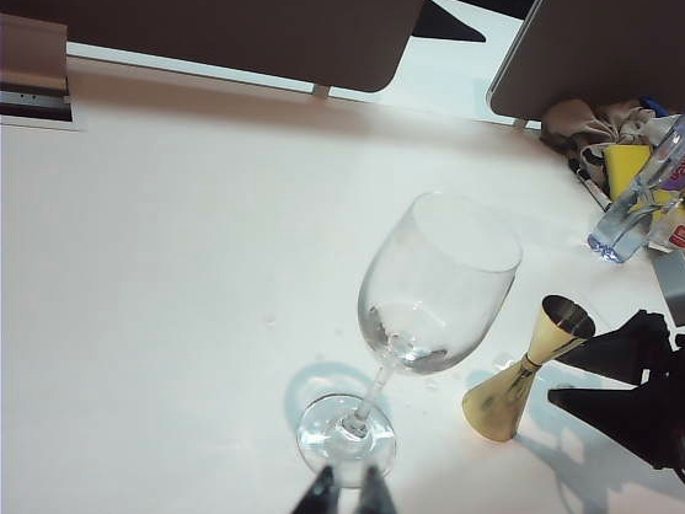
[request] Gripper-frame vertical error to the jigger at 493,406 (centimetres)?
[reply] 24.1 cm down
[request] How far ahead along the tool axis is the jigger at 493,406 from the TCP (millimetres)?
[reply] 275 mm
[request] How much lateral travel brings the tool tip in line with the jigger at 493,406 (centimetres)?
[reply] 7.9 cm right
